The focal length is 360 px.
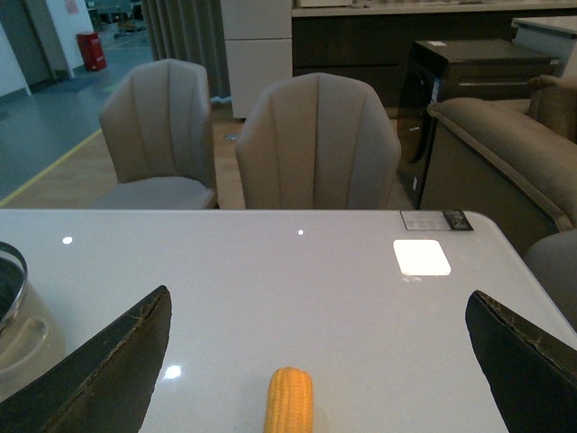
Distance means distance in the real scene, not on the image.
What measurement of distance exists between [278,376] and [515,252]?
1.847 feet

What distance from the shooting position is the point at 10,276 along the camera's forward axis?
428 millimetres

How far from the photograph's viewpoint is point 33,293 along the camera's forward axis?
418 mm

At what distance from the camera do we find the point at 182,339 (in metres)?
0.523

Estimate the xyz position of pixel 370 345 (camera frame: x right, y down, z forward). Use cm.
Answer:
(11.7, 17.9, 51.3)

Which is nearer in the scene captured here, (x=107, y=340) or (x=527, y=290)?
(x=107, y=340)

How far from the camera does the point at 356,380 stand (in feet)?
1.519

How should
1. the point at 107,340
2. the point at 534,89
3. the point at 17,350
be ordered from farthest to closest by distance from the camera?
1. the point at 534,89
2. the point at 17,350
3. the point at 107,340

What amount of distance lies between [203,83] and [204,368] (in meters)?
0.943

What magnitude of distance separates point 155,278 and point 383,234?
1.515ft

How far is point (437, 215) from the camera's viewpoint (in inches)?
32.15

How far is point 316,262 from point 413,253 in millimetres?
191

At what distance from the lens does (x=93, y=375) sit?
0.218ft

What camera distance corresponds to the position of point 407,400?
44.0 centimetres

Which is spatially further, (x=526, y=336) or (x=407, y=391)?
(x=407, y=391)

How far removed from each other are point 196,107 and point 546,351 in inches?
47.75

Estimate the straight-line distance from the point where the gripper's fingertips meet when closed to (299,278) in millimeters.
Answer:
546

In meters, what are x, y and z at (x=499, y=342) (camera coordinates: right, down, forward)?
(0.050, 0.029, 0.085)

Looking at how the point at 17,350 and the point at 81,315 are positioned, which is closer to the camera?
the point at 17,350

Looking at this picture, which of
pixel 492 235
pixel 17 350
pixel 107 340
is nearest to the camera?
pixel 107 340

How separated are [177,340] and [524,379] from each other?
1.677 ft

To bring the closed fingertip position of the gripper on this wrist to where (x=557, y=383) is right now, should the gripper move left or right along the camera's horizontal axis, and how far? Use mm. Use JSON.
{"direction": "right", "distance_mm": 45}

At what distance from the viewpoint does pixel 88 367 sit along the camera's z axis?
68mm

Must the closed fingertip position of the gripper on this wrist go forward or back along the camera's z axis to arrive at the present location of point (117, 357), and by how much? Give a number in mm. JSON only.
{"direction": "back", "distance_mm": 28}

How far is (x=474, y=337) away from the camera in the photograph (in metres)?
0.097

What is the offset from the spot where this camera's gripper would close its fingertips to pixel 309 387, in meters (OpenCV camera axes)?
(0.016, 0.164, 0.301)

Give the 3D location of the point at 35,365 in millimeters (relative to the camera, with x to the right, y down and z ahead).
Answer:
(-269, 154, 378)
